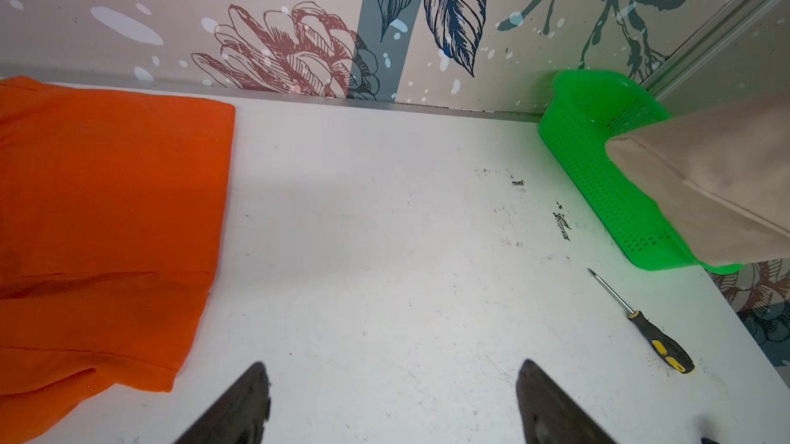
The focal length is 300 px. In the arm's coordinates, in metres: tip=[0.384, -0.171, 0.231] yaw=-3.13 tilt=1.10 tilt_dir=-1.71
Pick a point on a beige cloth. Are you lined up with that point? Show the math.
Beige cloth: at (720, 200)
Spot straight below the gripper: (316, 410)
Gap right in the picture ≈ 0.289 m
Gap up in the picture ≈ 0.129 m
Picture right, in the arm's axes = (cos(yaw), sin(yaw)) = (cos(-3.13), sin(-3.13)) = (-1.000, -0.012)
Picture up, in the arm's axes = (-sin(yaw), cos(yaw)) = (0.012, -1.000)
Move = gap right * picture right + gap up * picture up = 0.289 * (-1.000, -0.012) + 0.129 * (0.012, -1.000) = (-0.287, -0.132) m
Target = tip + move = (0.384, -0.171) + (-0.287, -0.132) = (0.097, -0.303) m
Length of the move = sqrt((-0.287)^2 + (-0.132)^2) = 0.316 m
Lined up (within 0.02 m)? 0.316 >= 0.02, so no
